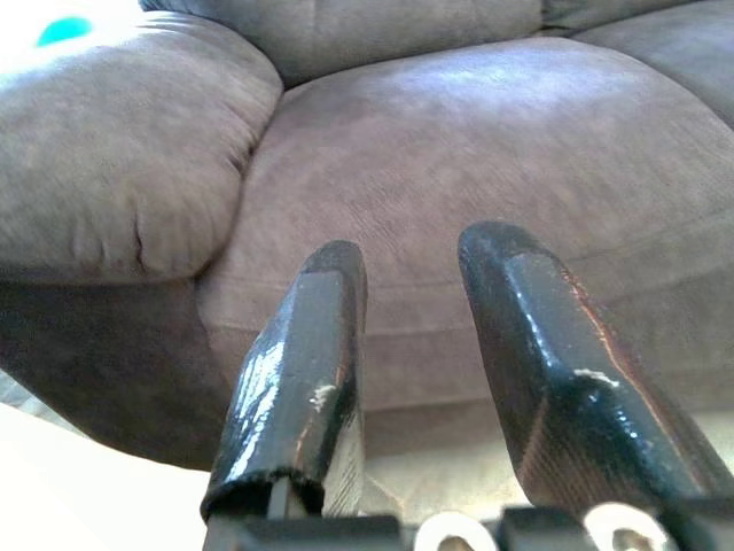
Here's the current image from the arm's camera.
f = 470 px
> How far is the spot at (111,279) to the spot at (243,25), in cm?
54.1 cm
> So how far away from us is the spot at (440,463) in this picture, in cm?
65.5 cm
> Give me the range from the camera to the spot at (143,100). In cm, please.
40.1 cm
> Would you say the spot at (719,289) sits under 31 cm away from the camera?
no
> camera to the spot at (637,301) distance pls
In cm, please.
39.4 cm
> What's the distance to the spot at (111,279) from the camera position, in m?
0.341 m
